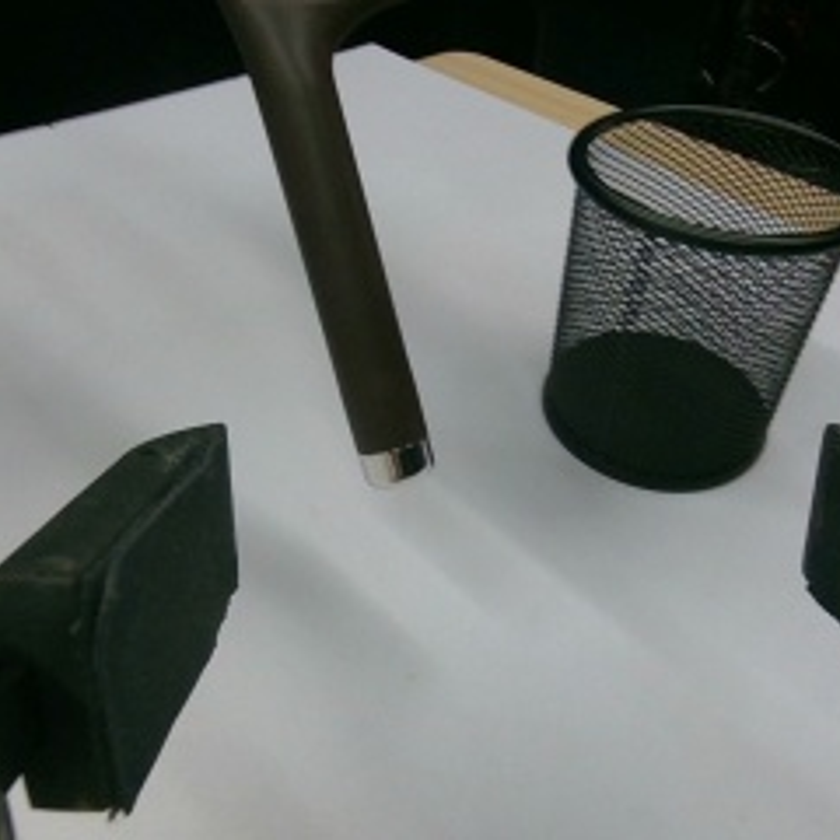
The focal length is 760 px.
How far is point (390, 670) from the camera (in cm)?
20.6
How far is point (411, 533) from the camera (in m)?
0.24
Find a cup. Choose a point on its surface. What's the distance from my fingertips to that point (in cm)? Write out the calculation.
Where the fingertips would meet: pixel (517, 463), depth: about 11.2 cm
Cup: pixel (729, 201), depth: about 25.7 cm
Ahead = object depth - fingertip depth = 25.7 - 11.2 = 14.5 cm
Right of the fingertips: about 8.3 cm
Down from the fingertips: about -8.0 cm
Total distance = sqrt(ahead^2 + right^2 + down^2) = sqrt(14.5^2 + 8.3^2 + (-8.0)^2) = 18.5 cm
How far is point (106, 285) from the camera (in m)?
0.33
